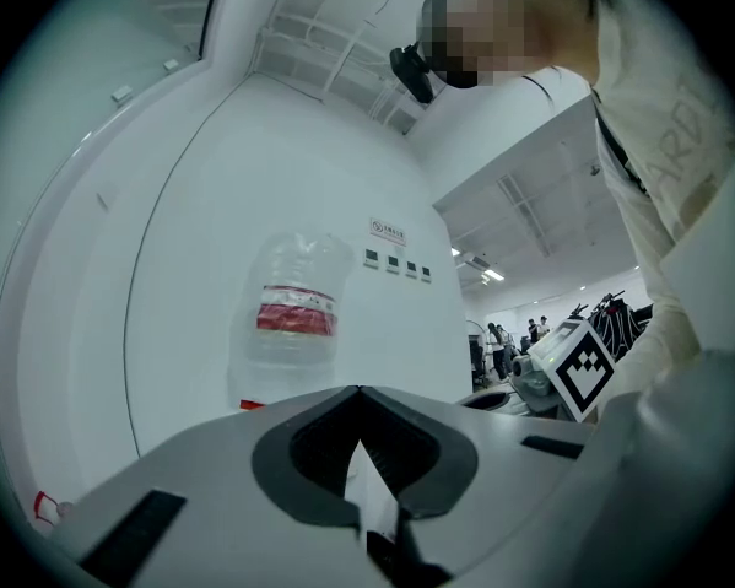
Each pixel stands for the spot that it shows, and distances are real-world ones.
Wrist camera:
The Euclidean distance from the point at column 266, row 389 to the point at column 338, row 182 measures one hundred ten centimetres.
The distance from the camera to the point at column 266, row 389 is thirty-four centimetres.
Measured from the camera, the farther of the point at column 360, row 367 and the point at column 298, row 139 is the point at column 298, row 139.
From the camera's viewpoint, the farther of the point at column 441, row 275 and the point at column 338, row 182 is the point at column 441, row 275.
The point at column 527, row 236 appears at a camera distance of four hundred six centimetres.
